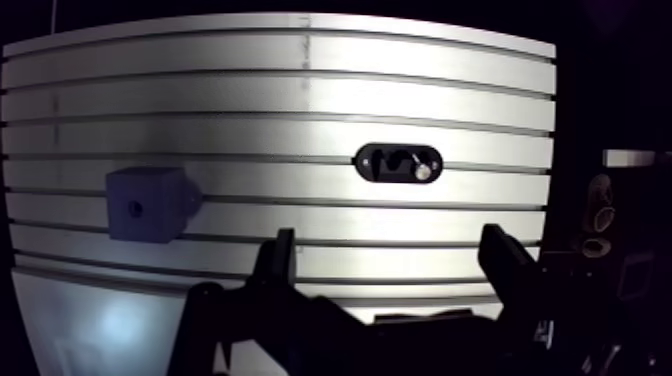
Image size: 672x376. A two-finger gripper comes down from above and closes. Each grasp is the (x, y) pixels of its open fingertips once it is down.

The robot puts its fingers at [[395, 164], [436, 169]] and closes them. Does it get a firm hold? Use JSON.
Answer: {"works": true}

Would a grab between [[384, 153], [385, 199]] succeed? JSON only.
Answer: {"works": false, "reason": "finger_hits_object"}

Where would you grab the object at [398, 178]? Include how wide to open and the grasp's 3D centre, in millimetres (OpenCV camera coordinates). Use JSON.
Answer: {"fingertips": [[398, 187], [418, 139]], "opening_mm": 60, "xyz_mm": [98, -32, 427]}

